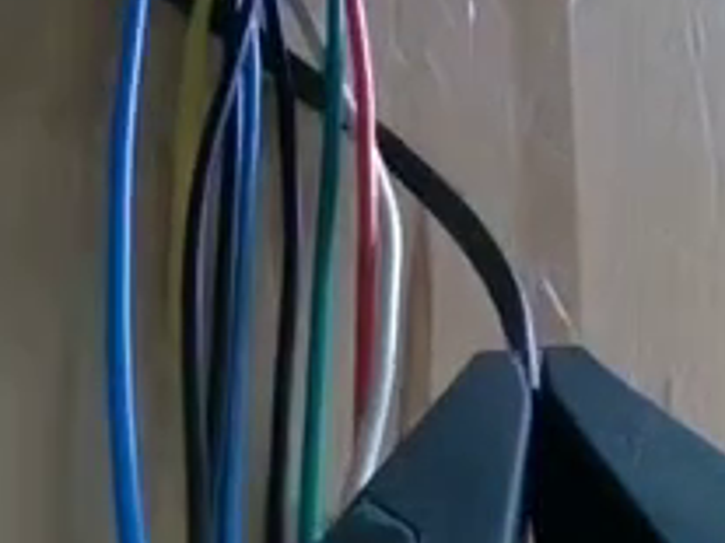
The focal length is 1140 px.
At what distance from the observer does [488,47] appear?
0.580ft

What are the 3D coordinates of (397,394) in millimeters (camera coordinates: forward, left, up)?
(143, -5, -15)

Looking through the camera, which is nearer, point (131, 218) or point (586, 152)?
point (131, 218)

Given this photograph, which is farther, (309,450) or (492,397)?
(309,450)

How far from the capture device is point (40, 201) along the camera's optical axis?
13.7 cm

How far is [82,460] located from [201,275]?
0.090 feet

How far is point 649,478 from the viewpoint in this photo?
0.249ft

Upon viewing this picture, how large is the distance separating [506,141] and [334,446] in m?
0.057

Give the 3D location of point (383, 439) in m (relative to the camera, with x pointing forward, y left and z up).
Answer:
(0.140, -0.003, -0.020)

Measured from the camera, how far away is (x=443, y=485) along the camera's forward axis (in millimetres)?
75

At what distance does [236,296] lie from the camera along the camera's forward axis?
0.462ft

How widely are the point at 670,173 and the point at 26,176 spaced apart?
9.9 cm

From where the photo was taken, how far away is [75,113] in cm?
14.4

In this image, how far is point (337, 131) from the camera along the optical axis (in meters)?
0.157

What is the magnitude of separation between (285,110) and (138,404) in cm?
4.7

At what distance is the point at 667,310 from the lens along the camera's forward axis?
167 mm

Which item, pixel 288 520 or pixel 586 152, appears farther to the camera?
pixel 586 152
